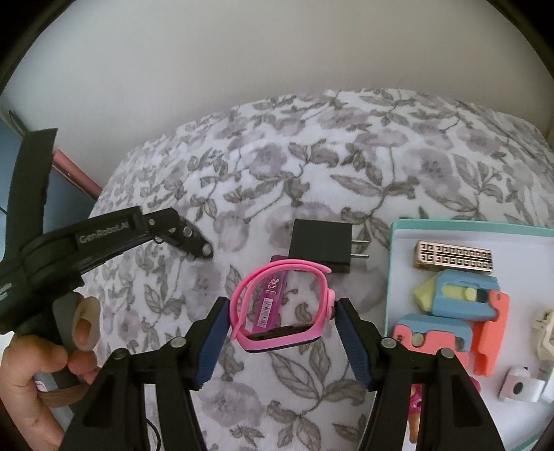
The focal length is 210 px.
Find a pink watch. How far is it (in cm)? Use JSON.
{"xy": [287, 335], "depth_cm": 10.6}
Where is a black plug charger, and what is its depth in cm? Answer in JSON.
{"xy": [325, 243], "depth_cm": 17.1}
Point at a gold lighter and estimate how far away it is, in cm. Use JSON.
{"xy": [431, 256], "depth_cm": 14.1}
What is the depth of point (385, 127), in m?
0.231
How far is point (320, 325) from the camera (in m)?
0.109
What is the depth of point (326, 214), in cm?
21.1
